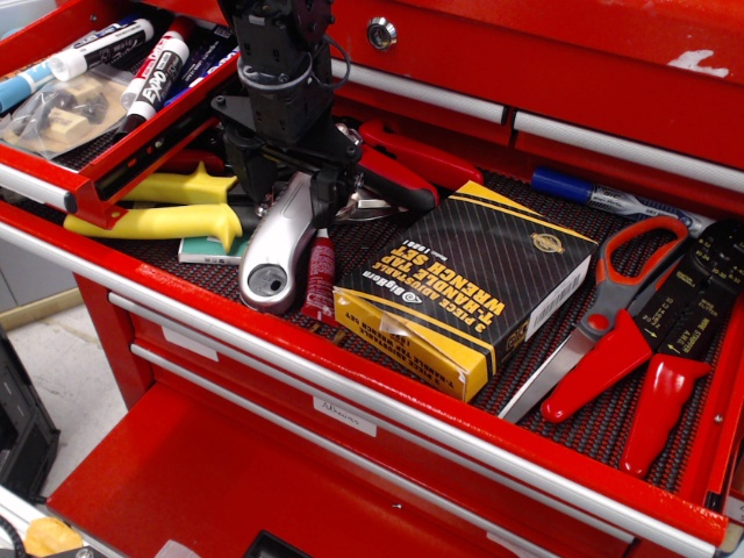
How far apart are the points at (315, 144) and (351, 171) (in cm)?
2.6
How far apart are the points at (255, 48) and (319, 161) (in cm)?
8.3
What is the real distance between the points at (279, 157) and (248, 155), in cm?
2.4
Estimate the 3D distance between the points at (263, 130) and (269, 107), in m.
0.022
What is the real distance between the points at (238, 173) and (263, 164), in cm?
1.9
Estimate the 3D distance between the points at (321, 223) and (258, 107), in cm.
8.7
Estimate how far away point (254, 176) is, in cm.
45.9
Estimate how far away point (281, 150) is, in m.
0.427
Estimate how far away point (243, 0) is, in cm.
35.2
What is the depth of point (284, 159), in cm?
43.1
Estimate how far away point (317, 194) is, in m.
0.423
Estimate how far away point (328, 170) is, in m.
0.412
